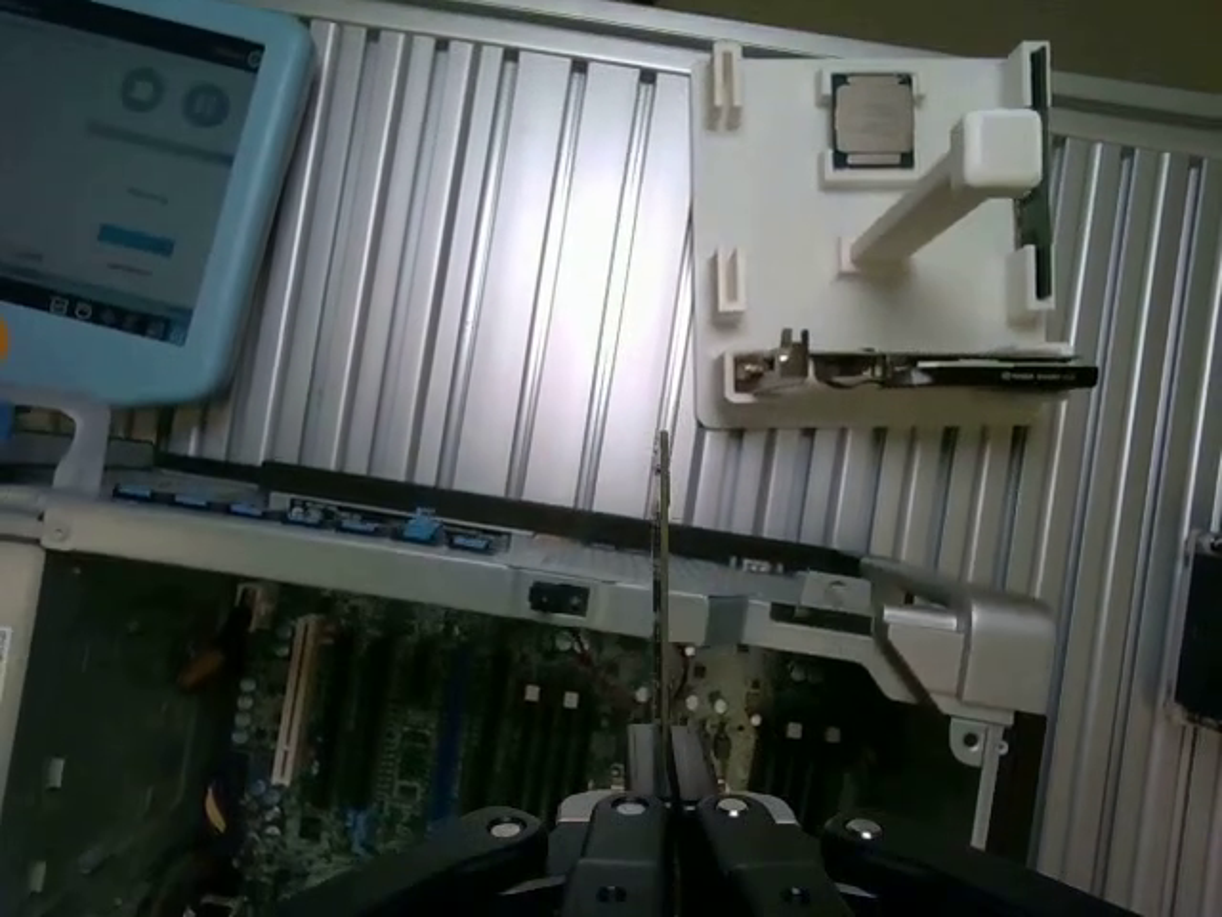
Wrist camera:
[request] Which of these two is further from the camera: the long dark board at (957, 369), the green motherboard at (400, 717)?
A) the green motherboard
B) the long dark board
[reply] A)
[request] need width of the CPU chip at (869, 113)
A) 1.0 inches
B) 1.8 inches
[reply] B)
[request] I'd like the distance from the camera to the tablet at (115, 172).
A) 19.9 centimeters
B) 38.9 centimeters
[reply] B)
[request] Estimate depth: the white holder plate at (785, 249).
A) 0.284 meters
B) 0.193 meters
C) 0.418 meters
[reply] C)
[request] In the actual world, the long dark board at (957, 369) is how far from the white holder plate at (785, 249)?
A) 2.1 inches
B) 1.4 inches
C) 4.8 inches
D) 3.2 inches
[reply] C)
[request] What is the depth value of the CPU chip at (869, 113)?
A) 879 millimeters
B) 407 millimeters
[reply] B)
